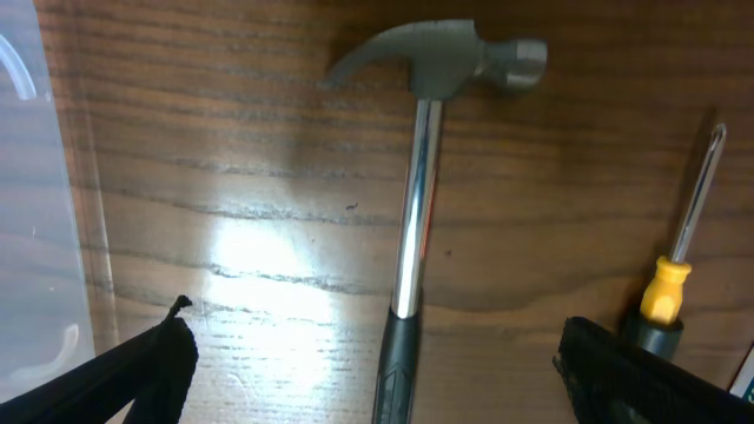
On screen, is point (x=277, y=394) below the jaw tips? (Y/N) Y
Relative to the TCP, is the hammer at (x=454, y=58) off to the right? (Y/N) Y
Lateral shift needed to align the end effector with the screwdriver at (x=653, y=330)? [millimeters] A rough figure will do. 106 millimetres to the right
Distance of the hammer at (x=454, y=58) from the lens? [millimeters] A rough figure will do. 110 millimetres
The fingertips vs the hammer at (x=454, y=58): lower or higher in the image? lower
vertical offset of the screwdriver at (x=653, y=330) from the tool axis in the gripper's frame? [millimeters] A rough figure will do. 30 millimetres down
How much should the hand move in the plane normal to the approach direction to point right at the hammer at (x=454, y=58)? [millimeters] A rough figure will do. 23 millimetres to the right / 65 millimetres up
